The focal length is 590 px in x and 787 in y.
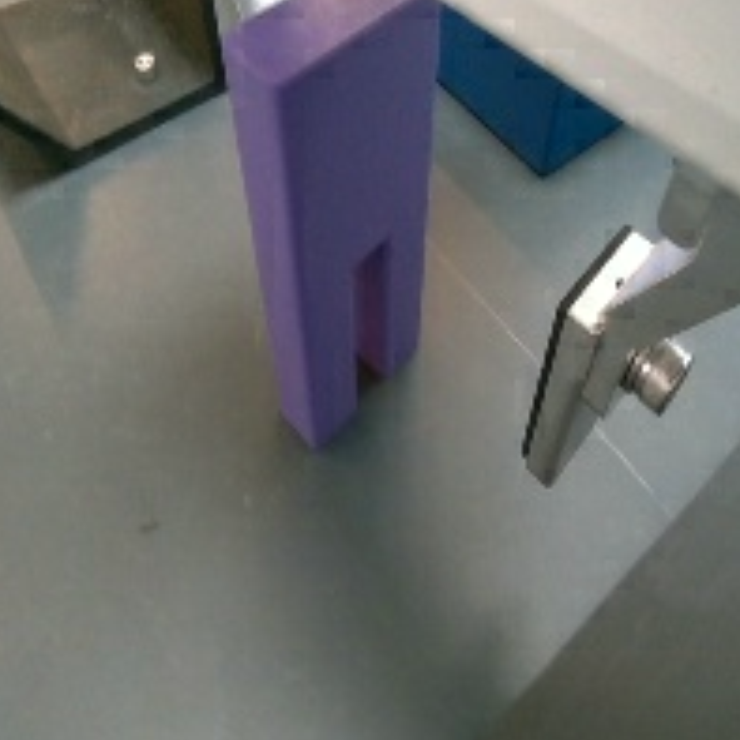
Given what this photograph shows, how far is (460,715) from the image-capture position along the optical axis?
15.5 cm

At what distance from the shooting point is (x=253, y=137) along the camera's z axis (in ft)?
0.438

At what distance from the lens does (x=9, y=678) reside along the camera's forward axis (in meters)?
0.162

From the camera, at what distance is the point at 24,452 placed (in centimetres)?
19.8

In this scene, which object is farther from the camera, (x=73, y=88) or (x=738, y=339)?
(x=73, y=88)

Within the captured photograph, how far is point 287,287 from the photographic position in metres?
0.155

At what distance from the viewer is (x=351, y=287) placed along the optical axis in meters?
0.168

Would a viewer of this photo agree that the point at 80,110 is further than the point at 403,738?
Yes

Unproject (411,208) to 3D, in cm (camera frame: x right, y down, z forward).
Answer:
(1.2, -3.5, 17.4)

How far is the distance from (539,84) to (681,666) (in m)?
0.184

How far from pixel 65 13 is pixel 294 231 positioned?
0.263m

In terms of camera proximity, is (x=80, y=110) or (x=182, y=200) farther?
(x=80, y=110)

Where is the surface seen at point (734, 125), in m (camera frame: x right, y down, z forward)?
(0.040, -0.020, 0.064)

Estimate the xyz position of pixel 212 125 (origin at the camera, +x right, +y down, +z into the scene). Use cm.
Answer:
(-7.5, -8.7, 28.6)

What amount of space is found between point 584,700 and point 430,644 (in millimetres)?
45

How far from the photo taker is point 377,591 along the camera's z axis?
172mm

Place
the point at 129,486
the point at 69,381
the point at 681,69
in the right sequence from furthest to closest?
the point at 69,381
the point at 129,486
the point at 681,69

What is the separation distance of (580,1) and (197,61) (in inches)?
10.47

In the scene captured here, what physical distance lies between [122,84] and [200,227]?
0.087 metres

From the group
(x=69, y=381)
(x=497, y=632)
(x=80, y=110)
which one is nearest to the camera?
(x=497, y=632)

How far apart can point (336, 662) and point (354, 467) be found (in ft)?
0.160

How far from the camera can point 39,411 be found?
0.206 m

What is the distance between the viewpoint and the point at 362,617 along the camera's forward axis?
168 millimetres
